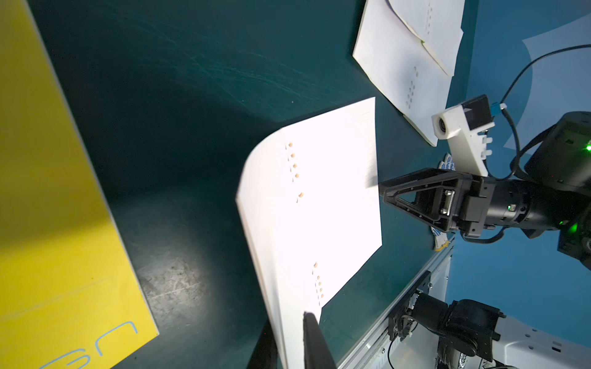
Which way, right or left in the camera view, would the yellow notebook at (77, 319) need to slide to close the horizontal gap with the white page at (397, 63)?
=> right
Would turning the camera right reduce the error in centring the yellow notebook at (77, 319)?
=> no
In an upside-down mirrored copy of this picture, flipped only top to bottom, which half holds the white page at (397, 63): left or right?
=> right
